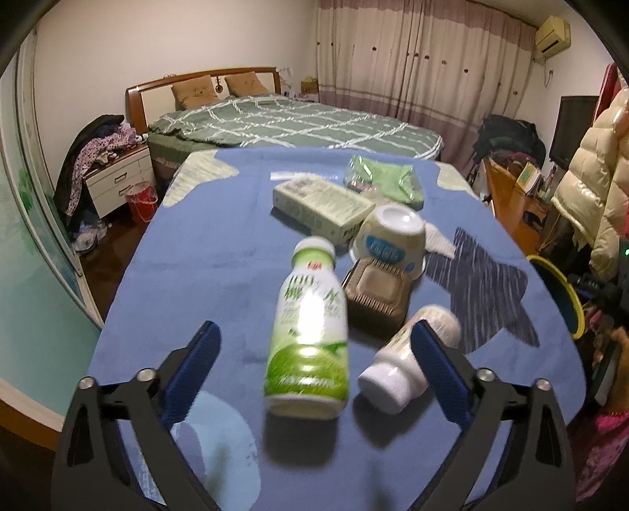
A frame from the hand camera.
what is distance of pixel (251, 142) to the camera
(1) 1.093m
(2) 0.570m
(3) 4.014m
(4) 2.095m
1
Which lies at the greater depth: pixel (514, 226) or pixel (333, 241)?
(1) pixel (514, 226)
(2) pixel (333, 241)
1
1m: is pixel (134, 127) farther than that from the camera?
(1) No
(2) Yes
2
